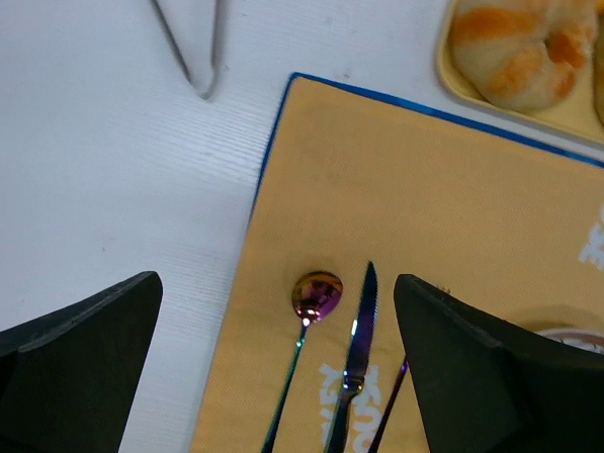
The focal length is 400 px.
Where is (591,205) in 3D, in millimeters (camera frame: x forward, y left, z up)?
(349, -253, 18)

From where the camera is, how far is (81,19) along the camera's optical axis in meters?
0.299

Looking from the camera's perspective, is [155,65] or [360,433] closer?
[155,65]

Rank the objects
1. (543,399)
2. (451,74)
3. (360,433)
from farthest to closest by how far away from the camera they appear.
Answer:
(360,433), (451,74), (543,399)

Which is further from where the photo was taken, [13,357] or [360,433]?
[360,433]

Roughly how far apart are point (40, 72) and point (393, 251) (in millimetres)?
314

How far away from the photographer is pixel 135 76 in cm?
30.6

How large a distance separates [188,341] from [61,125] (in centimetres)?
20.1

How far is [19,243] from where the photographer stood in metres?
0.310

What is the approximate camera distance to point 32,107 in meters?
0.302

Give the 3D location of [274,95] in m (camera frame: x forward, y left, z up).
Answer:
(0.317, 0.022, 0.104)

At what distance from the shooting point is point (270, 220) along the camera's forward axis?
1.063 ft

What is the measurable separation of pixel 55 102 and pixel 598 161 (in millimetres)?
454

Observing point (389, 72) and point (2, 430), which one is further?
point (389, 72)

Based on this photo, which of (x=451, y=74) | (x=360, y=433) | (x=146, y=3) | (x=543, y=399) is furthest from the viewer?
(x=360, y=433)

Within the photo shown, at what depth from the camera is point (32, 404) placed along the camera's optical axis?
0.076 metres

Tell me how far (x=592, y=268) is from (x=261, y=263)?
0.966 feet

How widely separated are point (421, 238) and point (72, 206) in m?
0.288

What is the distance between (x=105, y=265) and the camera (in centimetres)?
31.8

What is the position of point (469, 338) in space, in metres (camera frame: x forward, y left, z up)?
(0.087, -0.037, -0.025)

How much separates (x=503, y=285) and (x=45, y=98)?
409 mm

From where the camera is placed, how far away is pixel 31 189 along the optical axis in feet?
1.008

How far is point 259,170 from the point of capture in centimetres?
32.1
